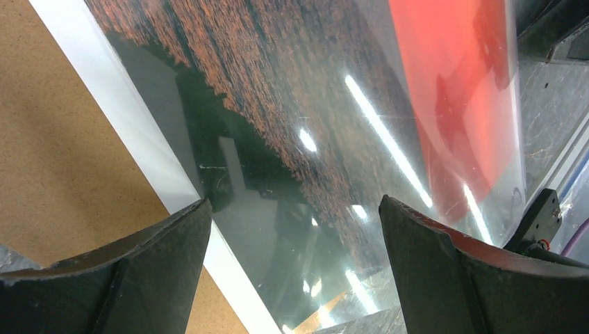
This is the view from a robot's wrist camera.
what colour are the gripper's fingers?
black
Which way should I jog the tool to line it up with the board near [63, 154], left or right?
left
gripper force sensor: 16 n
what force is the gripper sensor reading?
the gripper force sensor reads 16 n.
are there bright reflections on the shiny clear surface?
yes, there are several bright streaks and spots of light on it.
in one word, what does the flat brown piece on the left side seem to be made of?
cardboard
